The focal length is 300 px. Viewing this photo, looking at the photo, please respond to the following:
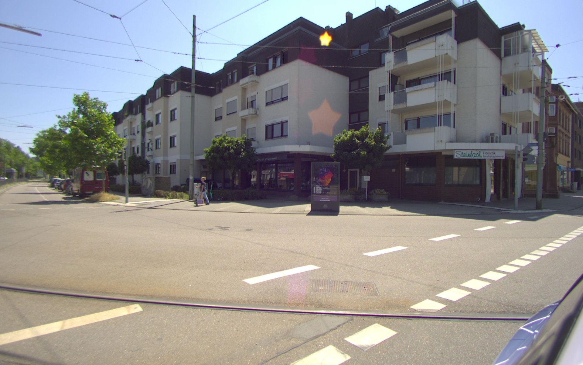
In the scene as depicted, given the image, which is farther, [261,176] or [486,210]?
[261,176]

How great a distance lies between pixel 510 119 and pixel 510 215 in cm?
1353

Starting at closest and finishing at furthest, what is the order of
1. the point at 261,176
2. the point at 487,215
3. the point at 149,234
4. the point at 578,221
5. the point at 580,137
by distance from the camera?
the point at 149,234 → the point at 578,221 → the point at 487,215 → the point at 261,176 → the point at 580,137

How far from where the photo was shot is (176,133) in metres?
31.1

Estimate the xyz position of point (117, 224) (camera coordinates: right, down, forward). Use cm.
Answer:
(-567, 147, 1005)

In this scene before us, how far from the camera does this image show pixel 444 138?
61.0ft

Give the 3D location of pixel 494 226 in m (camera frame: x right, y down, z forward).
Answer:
(7.05, 1.56, 10.30)

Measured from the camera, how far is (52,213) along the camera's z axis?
12.7m

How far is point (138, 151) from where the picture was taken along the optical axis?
136 ft

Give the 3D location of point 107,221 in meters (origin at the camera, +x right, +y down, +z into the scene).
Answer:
(-6.37, 1.45, 10.66)

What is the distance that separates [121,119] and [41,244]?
149 feet

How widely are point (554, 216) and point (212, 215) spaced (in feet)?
50.0

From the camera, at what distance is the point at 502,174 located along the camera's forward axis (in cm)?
2220

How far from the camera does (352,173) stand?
2612 centimetres

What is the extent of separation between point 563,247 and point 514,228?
122 inches

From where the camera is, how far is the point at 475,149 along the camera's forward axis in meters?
18.4

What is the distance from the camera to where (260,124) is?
26019 millimetres

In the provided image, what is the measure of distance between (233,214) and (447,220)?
8.94m

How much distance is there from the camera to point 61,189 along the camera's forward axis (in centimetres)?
3809

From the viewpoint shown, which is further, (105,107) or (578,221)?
(105,107)

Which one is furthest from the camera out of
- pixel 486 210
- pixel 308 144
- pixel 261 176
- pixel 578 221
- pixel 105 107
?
pixel 261 176

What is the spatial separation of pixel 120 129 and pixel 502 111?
51.2 metres

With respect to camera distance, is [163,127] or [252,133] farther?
[163,127]
